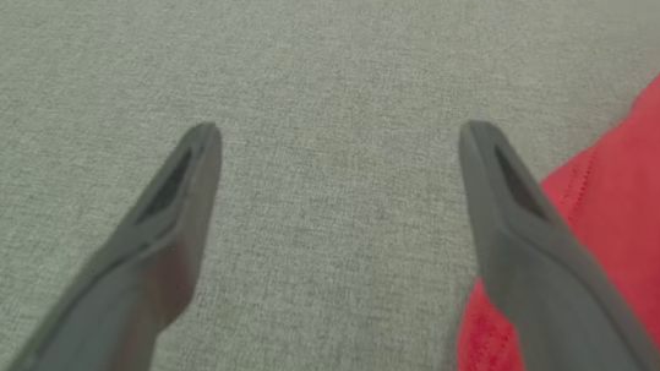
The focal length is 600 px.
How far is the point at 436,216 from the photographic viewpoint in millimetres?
220

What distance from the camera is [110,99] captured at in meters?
0.257

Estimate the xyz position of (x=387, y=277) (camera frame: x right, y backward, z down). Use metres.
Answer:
(0.019, -0.202, 0.030)

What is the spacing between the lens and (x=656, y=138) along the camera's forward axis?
0.733 ft

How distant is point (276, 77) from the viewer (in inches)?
10.75

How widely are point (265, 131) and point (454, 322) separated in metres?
0.108

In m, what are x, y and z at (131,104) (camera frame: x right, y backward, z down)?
(-0.086, -0.255, -0.035)

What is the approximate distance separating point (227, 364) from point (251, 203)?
60mm

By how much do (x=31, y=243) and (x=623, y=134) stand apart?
0.729ft

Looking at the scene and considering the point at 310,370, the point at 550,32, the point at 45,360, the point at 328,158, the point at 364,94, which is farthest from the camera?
the point at 550,32

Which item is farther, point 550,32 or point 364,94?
point 550,32

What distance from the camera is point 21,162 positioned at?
0.754 ft

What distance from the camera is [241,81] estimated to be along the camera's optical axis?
26.9 cm

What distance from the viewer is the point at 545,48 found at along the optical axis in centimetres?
31.0

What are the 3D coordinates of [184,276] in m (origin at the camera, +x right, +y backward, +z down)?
(-0.022, -0.090, 0.013)

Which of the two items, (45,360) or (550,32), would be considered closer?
(45,360)

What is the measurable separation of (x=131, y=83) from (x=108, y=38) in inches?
1.82

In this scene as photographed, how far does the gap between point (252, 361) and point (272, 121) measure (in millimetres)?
104

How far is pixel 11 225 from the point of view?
210 mm

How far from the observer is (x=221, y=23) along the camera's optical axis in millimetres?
306

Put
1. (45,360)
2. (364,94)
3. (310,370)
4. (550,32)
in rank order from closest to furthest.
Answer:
(45,360) → (310,370) → (364,94) → (550,32)

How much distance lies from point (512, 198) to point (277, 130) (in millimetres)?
165

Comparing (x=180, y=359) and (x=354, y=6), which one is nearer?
(x=180, y=359)
